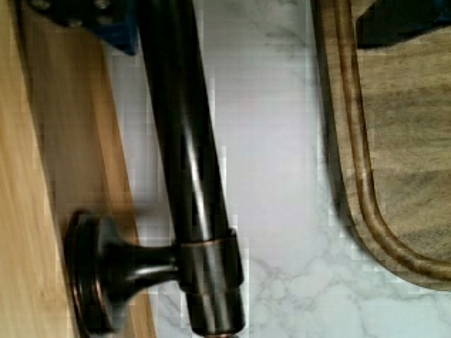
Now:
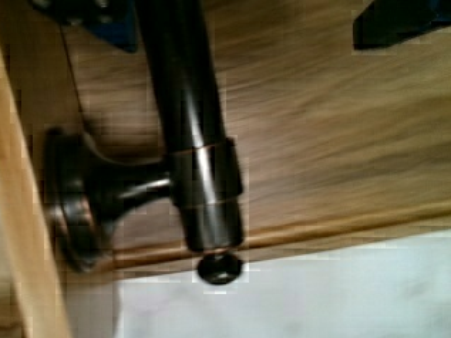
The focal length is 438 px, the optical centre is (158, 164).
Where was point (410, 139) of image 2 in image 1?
out of view
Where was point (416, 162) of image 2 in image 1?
out of view
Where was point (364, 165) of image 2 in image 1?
out of view
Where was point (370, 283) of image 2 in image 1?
out of view
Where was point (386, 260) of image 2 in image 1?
out of view
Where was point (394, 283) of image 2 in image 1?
out of view
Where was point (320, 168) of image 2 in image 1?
out of view
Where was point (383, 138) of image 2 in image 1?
out of view
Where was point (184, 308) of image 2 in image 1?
out of view
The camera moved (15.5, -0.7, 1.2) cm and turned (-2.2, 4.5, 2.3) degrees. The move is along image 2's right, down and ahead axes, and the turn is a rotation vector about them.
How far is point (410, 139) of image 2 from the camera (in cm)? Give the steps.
Match in image 1: out of view, so can't triangulate
Depth by eye: about 21.3 cm
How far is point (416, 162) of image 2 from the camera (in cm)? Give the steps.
Match in image 1: out of view, so can't triangulate
Depth by eye: about 21.4 cm
